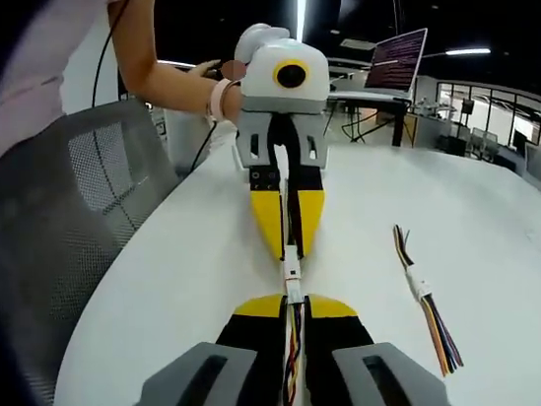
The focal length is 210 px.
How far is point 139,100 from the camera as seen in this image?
271 mm

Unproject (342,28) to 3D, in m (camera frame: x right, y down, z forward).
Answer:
(1.388, -3.744, 3.051)

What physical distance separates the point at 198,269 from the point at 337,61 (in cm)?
623.5

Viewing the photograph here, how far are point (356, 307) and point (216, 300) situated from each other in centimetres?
10.2

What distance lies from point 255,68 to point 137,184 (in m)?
0.230

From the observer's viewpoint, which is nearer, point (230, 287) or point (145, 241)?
point (230, 287)

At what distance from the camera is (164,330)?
112mm

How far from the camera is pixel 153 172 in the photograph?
288 millimetres

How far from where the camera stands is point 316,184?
158 mm

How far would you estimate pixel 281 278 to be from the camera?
0.156 m

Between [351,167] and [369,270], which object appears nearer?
[369,270]

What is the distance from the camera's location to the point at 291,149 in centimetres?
18.7

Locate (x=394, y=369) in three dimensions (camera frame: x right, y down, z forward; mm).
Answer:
(36, 51, 39)

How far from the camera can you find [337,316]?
84 millimetres

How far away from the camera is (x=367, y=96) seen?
44.1cm

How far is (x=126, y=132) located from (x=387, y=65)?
75.3 cm

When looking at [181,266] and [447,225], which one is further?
[447,225]
